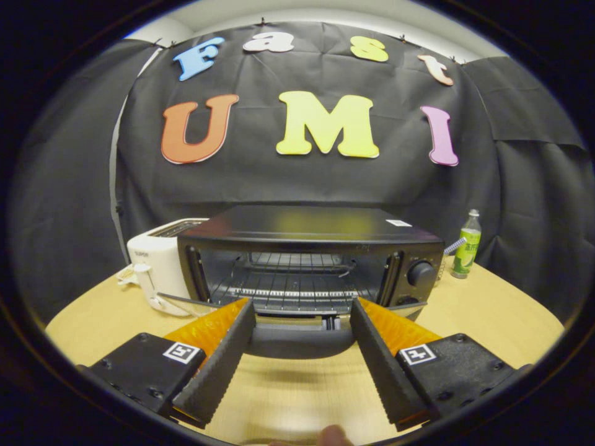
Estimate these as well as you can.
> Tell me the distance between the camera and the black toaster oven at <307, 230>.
219 millimeters
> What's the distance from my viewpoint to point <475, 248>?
359 millimeters
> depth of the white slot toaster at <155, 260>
227 millimeters
